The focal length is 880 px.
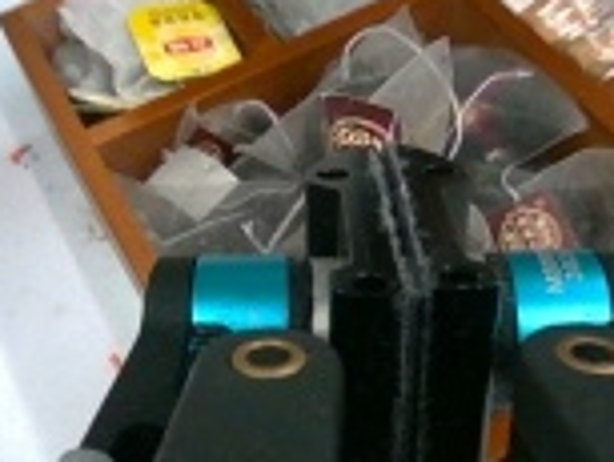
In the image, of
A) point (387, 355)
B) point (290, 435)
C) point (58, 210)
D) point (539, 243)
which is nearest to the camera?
point (290, 435)

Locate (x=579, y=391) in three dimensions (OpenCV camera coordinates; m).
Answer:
(0.023, 0.013, 0.072)

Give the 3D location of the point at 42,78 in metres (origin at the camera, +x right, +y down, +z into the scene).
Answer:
(-0.078, -0.045, 0.258)

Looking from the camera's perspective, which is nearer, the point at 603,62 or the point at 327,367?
the point at 327,367

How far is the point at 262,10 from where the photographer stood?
0.889 ft

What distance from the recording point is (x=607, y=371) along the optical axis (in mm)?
75

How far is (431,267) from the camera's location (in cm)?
9.4

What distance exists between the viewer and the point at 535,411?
74 mm

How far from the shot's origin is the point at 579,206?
0.727 feet

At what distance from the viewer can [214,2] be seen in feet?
0.893

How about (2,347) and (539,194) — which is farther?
(2,347)

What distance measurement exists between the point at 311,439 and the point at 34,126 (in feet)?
0.904

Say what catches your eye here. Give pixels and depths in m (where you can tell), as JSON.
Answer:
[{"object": "dark red tag", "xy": [355, 134]}, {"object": "pyramid tea bags", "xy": [262, 138], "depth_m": 0.231}]

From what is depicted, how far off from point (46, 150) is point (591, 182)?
0.188 meters

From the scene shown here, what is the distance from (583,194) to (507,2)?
7.6 centimetres

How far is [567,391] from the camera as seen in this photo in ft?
0.238

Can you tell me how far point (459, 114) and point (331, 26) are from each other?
0.058 meters

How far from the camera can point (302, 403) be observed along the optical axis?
0.072 meters
